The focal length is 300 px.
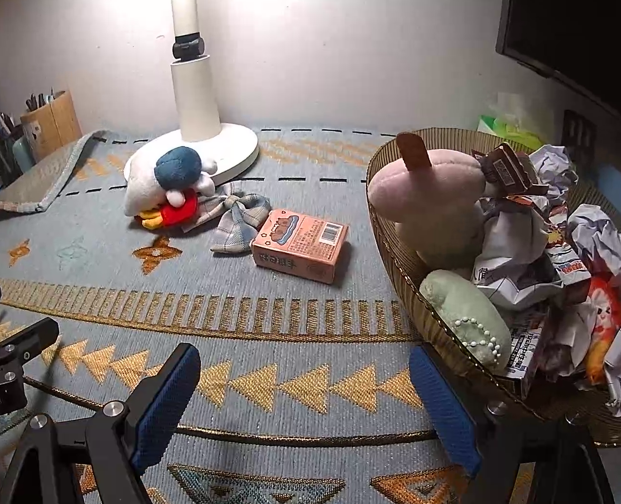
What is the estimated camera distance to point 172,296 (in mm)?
183

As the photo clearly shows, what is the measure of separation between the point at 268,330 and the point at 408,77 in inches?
13.97

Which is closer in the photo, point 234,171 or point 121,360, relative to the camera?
point 121,360

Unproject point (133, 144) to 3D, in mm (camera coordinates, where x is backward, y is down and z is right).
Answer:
(-366, -165, -263)

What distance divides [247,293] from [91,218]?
7.96 inches

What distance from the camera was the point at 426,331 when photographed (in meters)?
0.107

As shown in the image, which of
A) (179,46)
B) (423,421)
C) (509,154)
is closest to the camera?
(509,154)

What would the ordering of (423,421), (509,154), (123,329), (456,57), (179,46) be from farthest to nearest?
1. (456,57)
2. (179,46)
3. (123,329)
4. (423,421)
5. (509,154)

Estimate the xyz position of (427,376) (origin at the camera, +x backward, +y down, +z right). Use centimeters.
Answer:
(-9.4, 4.4, 4.2)

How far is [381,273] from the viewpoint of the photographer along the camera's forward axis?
0.666 feet

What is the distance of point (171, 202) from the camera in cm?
21.3

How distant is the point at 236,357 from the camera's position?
15.6cm

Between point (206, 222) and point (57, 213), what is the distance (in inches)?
8.41

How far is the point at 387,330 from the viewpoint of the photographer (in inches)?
6.73

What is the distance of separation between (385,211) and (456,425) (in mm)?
89

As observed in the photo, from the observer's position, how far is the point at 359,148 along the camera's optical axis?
0.338 metres

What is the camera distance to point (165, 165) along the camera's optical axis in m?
0.205

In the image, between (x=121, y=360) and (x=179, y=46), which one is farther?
(x=179, y=46)

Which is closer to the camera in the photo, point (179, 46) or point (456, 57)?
point (179, 46)

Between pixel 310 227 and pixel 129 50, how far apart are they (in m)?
0.372

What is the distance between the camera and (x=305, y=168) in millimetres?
301

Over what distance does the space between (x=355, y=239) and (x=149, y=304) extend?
0.516ft

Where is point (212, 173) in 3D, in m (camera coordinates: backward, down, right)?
(-0.237, -0.067, -0.083)
